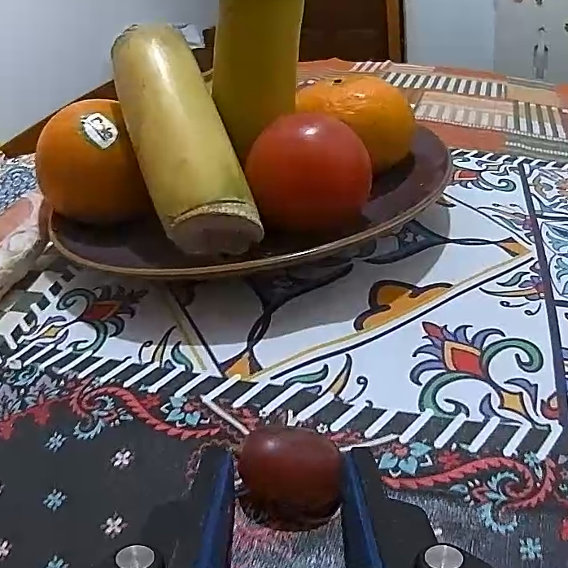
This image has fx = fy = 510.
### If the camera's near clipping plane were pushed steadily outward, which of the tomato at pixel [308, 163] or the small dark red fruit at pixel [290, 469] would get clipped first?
the small dark red fruit

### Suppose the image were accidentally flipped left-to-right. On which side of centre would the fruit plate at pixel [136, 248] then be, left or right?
right

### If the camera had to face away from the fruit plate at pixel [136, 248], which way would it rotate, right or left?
right

